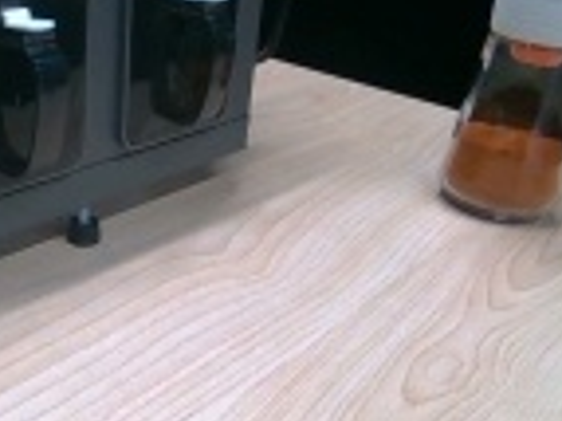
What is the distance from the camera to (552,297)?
0.487 meters

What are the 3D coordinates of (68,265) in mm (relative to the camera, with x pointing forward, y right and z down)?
(415, -105, 27)

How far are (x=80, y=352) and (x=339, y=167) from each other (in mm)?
320

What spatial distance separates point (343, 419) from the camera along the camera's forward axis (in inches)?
13.44

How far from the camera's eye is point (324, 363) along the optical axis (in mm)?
376

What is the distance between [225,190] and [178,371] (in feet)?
0.702

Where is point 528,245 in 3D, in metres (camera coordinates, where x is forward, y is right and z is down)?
(0.550, 0.143, 0.022)

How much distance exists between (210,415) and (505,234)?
29.2 cm

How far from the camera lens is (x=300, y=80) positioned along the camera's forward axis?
0.853m

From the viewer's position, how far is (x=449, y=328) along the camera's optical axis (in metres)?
0.430

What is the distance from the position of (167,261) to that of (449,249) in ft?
0.568

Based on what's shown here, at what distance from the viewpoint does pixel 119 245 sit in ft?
1.470

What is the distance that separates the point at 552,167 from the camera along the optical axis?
568mm

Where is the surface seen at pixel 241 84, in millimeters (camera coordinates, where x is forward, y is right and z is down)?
(525, -26, -76)

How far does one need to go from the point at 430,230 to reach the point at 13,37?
0.988ft

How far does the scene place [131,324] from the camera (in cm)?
37.7

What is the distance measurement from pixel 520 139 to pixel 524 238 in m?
0.059

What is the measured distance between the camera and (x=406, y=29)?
1302 millimetres
